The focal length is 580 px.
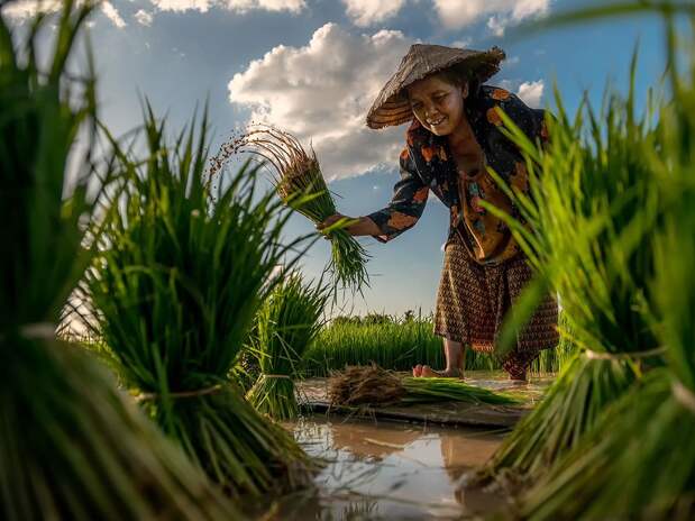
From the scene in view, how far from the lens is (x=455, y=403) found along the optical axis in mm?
2142

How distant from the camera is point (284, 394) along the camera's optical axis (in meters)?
2.10

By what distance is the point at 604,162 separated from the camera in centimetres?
88

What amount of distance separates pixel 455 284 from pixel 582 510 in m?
2.98

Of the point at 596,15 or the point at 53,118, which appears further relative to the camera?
the point at 53,118

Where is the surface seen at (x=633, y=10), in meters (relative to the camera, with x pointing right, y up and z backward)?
(0.22, 0.19, -0.44)

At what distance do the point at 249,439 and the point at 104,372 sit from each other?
1.39 ft

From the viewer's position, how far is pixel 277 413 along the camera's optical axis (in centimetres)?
210

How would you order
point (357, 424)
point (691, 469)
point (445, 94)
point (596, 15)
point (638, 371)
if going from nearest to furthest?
point (596, 15) → point (691, 469) → point (638, 371) → point (357, 424) → point (445, 94)

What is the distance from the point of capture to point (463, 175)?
3.31 metres

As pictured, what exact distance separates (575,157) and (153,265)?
67 cm

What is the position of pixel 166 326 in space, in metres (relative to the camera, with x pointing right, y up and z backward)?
(-0.28, -0.10, -0.89)

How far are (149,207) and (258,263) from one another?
0.69ft

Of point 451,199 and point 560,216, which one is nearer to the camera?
point 560,216

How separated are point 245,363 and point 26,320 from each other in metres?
2.12

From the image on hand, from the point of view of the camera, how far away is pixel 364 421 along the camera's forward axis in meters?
2.00

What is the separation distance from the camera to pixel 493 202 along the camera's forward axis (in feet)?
10.6

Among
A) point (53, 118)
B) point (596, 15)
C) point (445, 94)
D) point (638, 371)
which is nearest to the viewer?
point (596, 15)

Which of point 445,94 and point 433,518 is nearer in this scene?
point 433,518

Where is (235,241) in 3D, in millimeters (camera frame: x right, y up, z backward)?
(-195, 32, -999)

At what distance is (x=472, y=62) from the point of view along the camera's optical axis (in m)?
3.02

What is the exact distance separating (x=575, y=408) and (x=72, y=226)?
29.2 inches

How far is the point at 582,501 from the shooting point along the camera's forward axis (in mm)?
570
